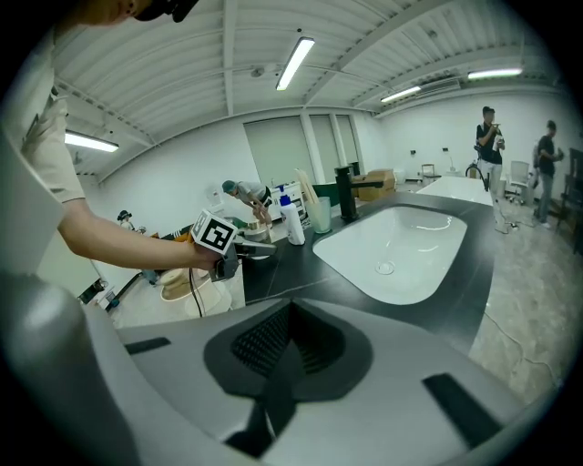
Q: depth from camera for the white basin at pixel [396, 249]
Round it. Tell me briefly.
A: Around 42 cm.
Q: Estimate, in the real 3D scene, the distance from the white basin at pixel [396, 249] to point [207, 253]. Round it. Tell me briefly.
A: ~58 cm
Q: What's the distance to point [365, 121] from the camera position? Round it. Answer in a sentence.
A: I'd estimate 345 cm.
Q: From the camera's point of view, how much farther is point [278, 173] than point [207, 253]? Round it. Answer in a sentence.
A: Depth difference is 291 cm.
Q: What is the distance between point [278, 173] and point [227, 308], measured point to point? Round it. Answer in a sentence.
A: I get 301 cm.
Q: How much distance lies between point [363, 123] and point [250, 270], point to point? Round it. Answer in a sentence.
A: I'd say 537 cm.
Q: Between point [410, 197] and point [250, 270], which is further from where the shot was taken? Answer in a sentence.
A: Point [410, 197] is the farther one.
